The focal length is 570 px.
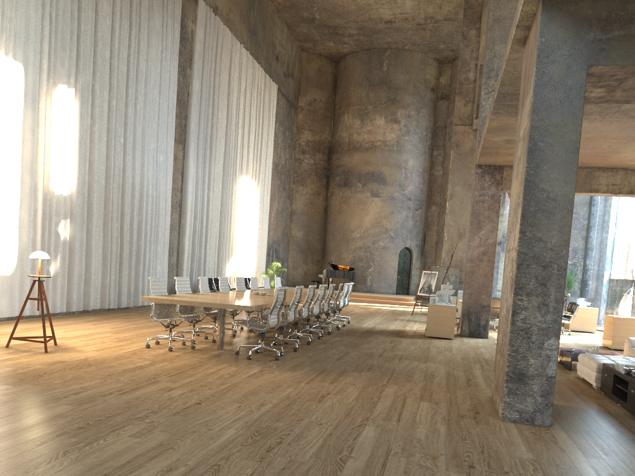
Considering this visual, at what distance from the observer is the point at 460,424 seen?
4930mm

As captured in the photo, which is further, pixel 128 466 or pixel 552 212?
pixel 552 212

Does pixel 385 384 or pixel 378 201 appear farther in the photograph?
pixel 378 201

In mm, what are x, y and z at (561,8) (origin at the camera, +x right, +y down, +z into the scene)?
(2162, -2014, 5325)

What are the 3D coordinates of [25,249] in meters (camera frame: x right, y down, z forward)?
(-5.22, 0.21, 10.23)

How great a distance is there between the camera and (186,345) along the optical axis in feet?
28.0

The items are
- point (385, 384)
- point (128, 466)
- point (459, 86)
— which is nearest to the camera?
point (128, 466)

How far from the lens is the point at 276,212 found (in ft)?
83.9

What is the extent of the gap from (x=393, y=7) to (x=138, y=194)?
14133 mm

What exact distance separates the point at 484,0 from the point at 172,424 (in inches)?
760

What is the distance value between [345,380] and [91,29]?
935 centimetres

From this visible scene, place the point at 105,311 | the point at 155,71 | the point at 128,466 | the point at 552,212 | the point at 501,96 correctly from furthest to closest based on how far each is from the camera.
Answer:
the point at 155,71, the point at 105,311, the point at 501,96, the point at 552,212, the point at 128,466

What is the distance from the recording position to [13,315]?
32.6 feet

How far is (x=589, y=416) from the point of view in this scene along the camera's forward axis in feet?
18.3

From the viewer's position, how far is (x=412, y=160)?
27.2 meters

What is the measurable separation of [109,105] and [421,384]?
954cm

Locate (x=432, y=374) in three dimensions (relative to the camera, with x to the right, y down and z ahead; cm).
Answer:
(155, 183, 745)

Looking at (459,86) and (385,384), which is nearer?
(385,384)

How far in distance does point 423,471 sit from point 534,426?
75.1 inches

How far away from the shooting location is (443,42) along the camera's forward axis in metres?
26.2

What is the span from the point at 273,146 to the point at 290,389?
64.7ft

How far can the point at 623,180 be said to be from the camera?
12199 mm

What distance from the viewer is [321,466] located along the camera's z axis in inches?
142
